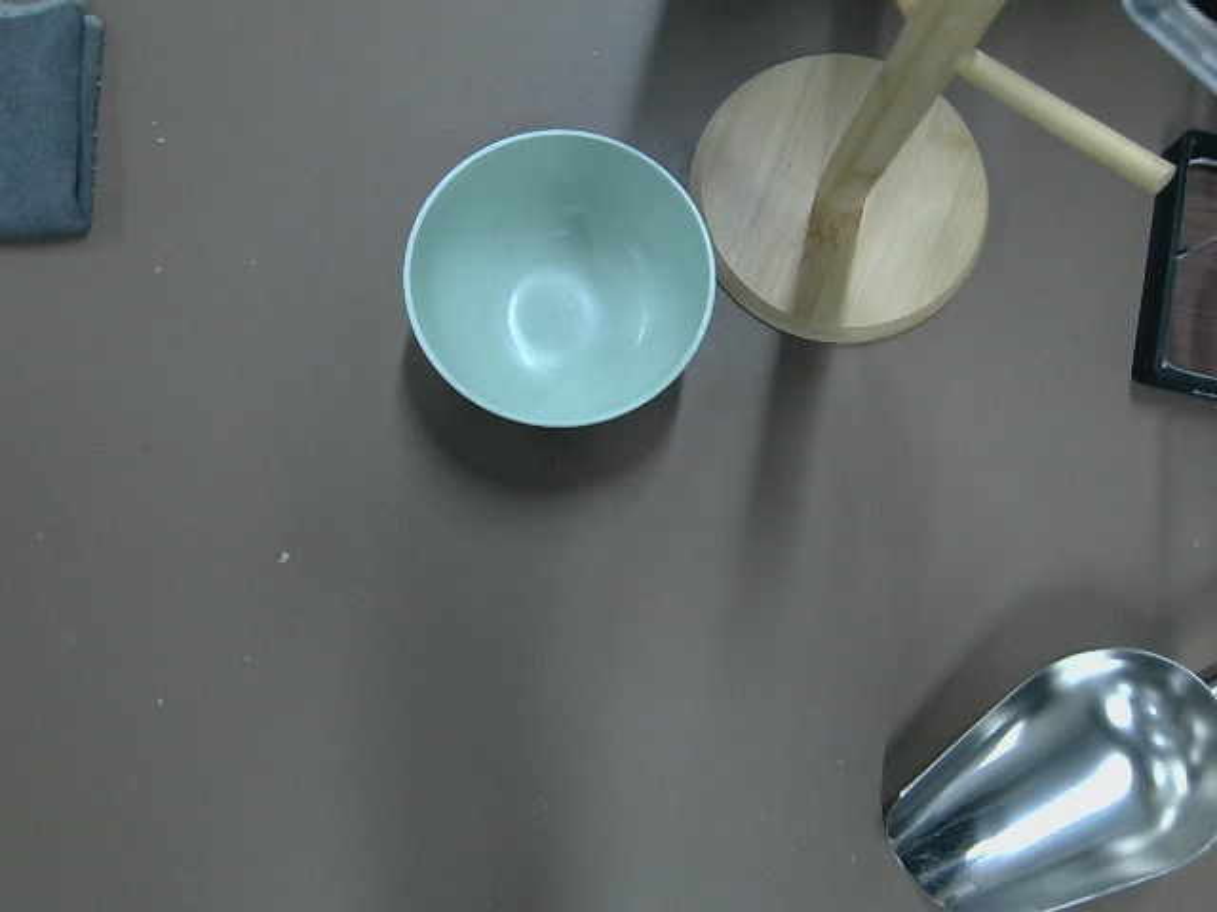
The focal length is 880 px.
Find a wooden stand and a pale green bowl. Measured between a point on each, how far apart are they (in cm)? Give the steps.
Wooden stand: at (843, 194), depth: about 41.3 cm
Pale green bowl: at (560, 270), depth: about 42.7 cm
Offset in the image plane: about 13.8 cm
Depth offset = 42.7 - 41.3 = 1.4 cm
Straight-line distance = sqrt(offset in the image plane^2 + depth offset^2) = sqrt(13.8^2 + 1.4^2) = 13.9 cm
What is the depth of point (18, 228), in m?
0.425
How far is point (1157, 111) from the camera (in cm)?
45.9
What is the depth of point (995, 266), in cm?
44.4
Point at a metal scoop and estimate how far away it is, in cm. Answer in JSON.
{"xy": [1075, 797], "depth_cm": 38.8}
